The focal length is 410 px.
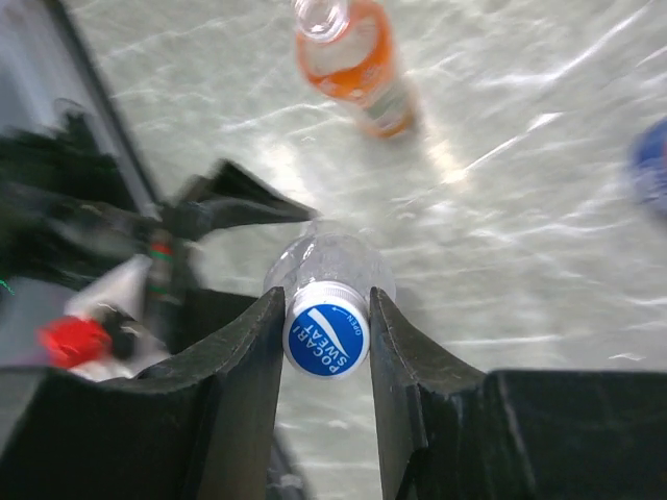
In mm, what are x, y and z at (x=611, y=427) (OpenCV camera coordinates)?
(20, 14, 31)

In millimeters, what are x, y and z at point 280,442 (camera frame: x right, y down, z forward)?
(-71, 229, 480)

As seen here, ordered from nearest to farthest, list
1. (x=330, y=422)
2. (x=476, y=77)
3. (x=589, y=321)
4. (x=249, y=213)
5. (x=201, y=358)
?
(x=201, y=358) → (x=249, y=213) → (x=589, y=321) → (x=476, y=77) → (x=330, y=422)

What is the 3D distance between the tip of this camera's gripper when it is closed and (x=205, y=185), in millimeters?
130

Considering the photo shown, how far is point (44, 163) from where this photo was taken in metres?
0.440

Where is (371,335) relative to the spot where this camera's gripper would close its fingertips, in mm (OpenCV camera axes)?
(15, 10, -18)

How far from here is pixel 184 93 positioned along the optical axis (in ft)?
1.687

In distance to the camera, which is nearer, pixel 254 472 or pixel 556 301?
pixel 254 472

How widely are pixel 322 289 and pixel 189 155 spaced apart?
1.440ft

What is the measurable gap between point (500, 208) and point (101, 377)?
1.196 ft

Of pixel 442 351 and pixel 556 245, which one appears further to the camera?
pixel 556 245

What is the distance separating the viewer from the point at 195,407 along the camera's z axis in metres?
0.060

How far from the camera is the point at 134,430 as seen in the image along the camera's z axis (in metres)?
0.049

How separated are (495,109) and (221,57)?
328 millimetres

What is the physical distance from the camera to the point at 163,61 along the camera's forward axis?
0.523 m

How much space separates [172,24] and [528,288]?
0.530 m

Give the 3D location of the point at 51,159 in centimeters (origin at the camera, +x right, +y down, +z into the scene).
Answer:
(-32.0, -9.7, 44.8)

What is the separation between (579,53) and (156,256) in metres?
0.415

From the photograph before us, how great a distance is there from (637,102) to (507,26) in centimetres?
14.2

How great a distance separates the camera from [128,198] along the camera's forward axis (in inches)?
21.09

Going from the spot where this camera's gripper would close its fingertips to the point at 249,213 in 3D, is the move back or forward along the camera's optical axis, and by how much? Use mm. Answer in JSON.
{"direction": "forward", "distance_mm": 114}

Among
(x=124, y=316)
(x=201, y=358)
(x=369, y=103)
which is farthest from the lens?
(x=369, y=103)

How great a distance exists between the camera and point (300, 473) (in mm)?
473

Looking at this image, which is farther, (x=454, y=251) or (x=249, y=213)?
(x=454, y=251)

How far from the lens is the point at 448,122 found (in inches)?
16.66

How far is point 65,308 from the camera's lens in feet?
1.863

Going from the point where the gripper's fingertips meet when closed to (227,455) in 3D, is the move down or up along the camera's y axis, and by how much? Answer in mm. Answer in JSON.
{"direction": "down", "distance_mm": 21}
